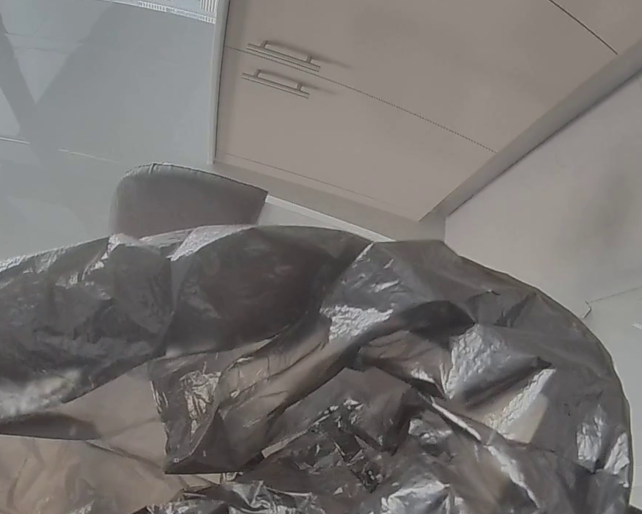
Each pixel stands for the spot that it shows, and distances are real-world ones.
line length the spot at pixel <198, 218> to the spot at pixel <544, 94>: 69.2 centimetres
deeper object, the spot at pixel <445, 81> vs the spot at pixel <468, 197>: the spot at pixel <468, 197>
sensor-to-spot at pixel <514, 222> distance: 90.0 centimetres
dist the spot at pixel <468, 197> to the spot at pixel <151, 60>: 113.8 centimetres
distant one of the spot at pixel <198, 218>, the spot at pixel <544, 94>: the spot at pixel <544, 94>
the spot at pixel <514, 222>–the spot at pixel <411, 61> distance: 48.1 centimetres
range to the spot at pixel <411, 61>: 70.2 centimetres
